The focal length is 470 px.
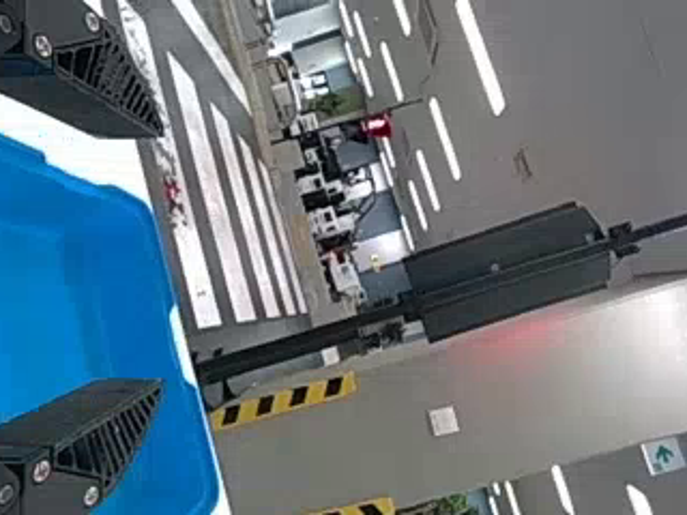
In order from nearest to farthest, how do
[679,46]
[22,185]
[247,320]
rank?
[22,185] < [679,46] < [247,320]

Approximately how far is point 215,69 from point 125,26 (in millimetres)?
2760

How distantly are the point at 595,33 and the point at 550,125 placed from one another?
3.093 feet

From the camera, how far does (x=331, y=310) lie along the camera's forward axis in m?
7.812

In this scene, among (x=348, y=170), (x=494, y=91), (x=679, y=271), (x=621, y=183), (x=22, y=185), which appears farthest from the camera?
(x=348, y=170)

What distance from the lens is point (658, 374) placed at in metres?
2.298

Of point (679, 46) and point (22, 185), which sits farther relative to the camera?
point (679, 46)

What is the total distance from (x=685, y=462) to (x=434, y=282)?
259.0 cm

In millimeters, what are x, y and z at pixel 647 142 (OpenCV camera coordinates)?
(1712, -650, 2663)

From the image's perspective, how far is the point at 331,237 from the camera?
815.8cm

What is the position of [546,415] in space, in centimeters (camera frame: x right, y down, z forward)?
(99.9, 78.0, 232.6)

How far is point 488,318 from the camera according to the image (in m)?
1.791

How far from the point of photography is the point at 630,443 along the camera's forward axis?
227.9cm

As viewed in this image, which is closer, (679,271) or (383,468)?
(383,468)

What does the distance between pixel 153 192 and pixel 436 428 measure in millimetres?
1992

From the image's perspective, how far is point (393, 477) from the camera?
2.353 meters

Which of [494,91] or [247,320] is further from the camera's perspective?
[494,91]

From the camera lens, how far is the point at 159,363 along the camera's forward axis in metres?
0.473

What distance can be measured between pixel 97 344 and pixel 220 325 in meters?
2.685

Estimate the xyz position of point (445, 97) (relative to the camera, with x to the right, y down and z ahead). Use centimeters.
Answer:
(133.5, -211.2, 616.3)

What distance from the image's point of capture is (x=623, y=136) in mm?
2845

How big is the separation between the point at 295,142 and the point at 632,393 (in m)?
6.033

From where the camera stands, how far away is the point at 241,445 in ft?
8.017
